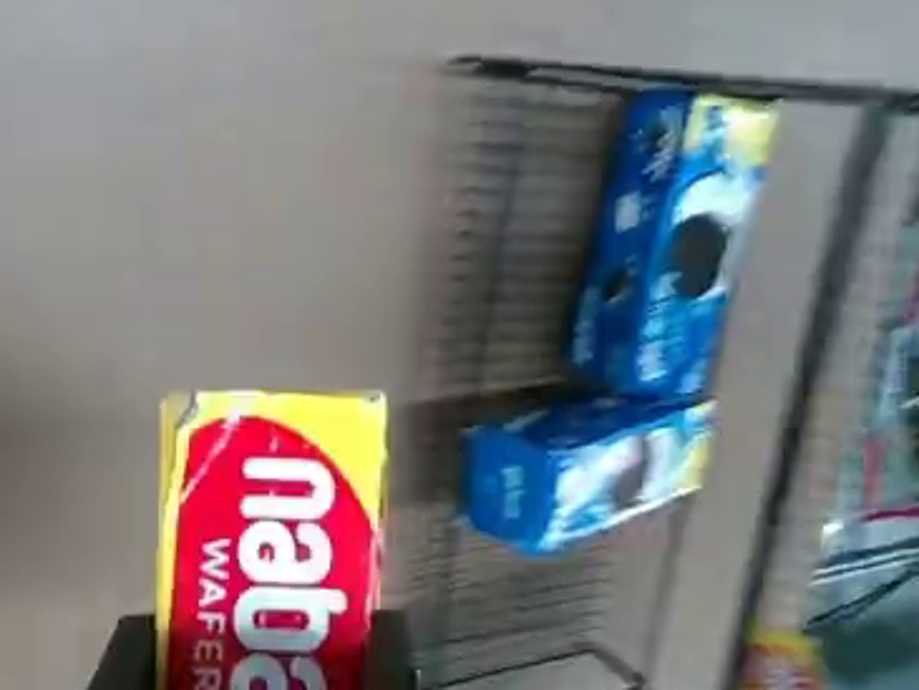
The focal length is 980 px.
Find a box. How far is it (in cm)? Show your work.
Location: (691, 149)
Edges: (624, 394), (707, 96)
Span in pixels = √((707 − 624)² + (394 − 96)²) = 309 px
True span ≈ 17.3 cm
Depth = focal length × true span ÷ span in pixels = 980 × 17.3 ÷ 309 = 54.9 cm
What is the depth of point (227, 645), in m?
0.138
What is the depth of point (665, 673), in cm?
74.5
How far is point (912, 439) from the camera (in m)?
1.593
